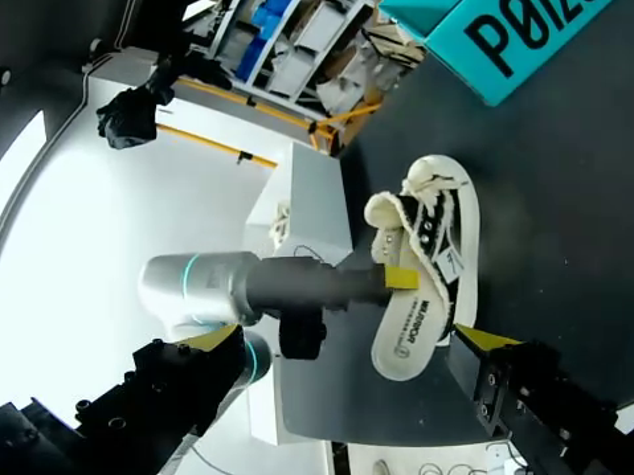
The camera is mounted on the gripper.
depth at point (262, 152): 232.4 cm
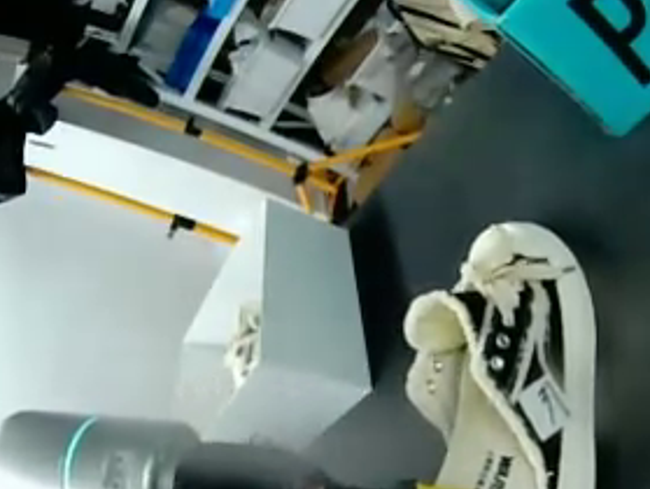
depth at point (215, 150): 248.0 cm
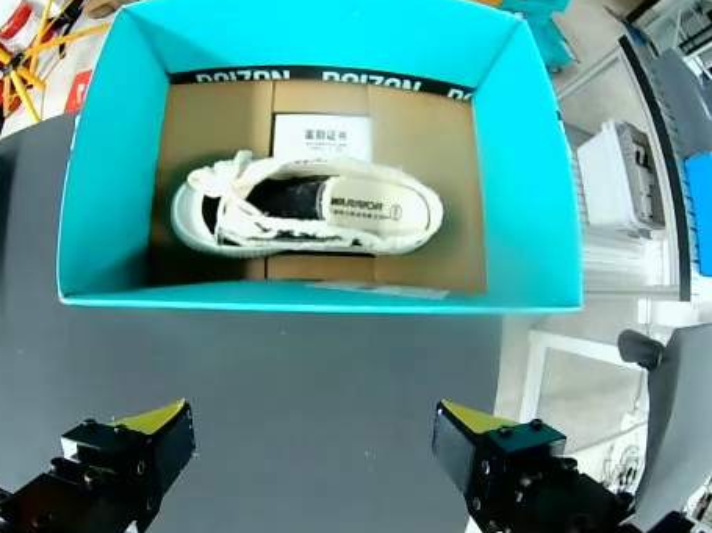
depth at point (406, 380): 35.1 cm
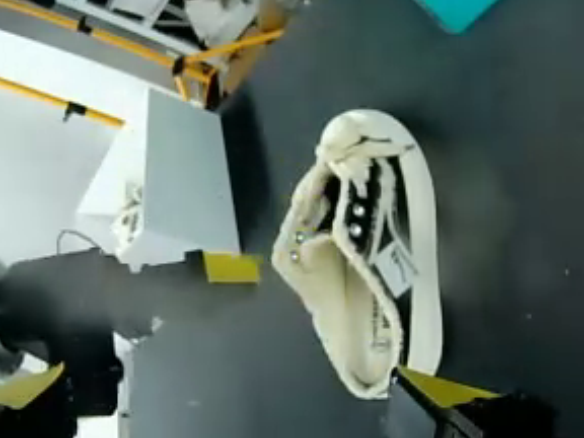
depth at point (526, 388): 24.9 cm
